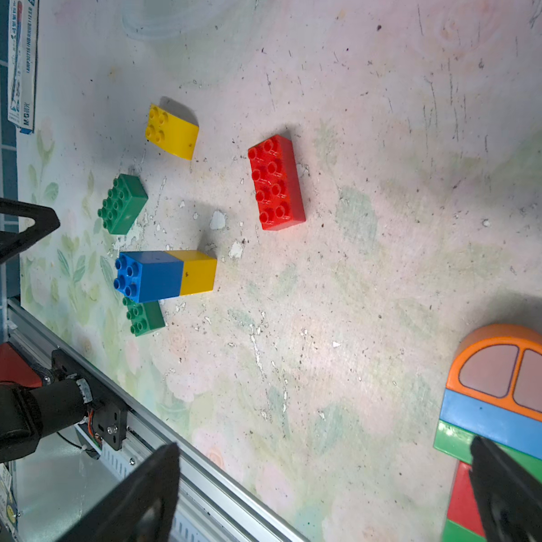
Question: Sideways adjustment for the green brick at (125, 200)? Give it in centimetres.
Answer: left: 22.0cm

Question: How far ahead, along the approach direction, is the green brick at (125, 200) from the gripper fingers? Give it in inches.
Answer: 11.1in

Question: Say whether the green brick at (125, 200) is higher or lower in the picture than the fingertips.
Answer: higher

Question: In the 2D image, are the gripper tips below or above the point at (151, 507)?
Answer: above

